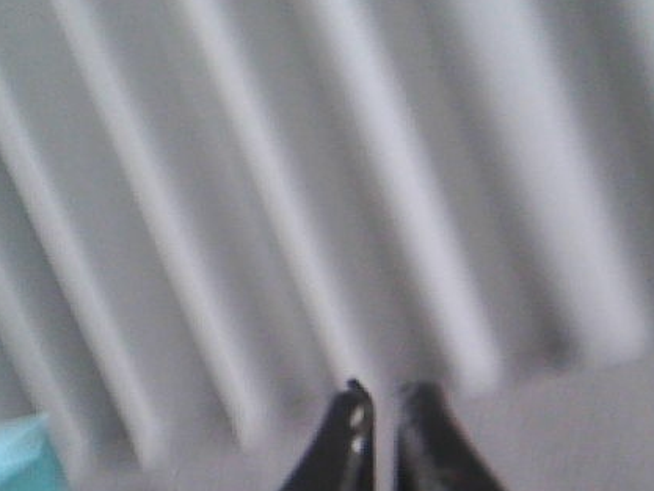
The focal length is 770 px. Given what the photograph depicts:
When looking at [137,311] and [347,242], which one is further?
[137,311]

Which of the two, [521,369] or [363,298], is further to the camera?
[363,298]

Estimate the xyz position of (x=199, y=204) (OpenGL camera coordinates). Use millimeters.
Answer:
(-120, 39, -737)

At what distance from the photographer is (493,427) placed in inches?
22.18

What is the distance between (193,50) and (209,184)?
0.123m

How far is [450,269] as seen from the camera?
26.24 inches

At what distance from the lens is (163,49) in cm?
71.7

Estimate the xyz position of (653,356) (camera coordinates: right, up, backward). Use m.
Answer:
(0.260, -0.089, -0.602)

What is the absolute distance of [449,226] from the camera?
66.2 centimetres

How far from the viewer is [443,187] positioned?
659 mm

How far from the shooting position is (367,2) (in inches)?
24.95

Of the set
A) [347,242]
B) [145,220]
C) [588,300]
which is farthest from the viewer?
[145,220]

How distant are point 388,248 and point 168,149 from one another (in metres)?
0.225

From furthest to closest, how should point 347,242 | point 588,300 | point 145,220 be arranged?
point 145,220
point 347,242
point 588,300

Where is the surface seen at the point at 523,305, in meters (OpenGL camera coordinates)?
(0.176, -0.054, -0.680)

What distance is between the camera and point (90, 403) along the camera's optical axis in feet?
2.736

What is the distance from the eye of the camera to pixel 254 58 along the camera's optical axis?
2.226 ft

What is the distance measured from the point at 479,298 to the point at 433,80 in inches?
7.65

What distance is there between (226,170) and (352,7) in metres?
0.200

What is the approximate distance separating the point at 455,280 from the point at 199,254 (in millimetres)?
246

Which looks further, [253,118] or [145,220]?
[145,220]

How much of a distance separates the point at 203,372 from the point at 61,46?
34.6 centimetres

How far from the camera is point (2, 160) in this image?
2.590ft
